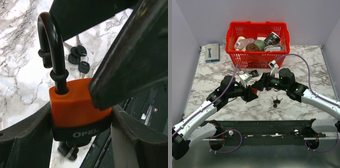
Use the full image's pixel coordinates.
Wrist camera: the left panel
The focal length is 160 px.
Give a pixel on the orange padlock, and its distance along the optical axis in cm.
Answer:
[77,108], 9.8 cm

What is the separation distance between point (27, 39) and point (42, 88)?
0.106 metres

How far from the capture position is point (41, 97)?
31.9cm

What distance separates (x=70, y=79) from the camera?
351 millimetres

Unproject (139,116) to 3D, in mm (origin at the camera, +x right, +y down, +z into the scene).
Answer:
(136, 79, 394)

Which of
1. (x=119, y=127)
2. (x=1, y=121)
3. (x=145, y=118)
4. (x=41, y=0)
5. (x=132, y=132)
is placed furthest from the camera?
(x=145, y=118)

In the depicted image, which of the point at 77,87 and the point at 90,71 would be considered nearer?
the point at 77,87

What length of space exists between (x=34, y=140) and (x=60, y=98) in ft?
0.088

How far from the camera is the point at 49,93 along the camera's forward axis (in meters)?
0.103

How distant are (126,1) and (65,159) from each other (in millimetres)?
281

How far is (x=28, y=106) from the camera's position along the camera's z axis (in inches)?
12.03

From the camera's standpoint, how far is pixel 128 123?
0.303 feet

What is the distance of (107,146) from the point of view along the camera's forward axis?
34.7 centimetres

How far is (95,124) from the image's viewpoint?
0.108 meters

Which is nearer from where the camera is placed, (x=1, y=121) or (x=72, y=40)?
(x=1, y=121)

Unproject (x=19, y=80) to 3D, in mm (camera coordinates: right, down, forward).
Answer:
(-121, -7, 312)

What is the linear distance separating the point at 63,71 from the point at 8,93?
0.245 meters

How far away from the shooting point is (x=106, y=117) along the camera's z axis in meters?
0.113
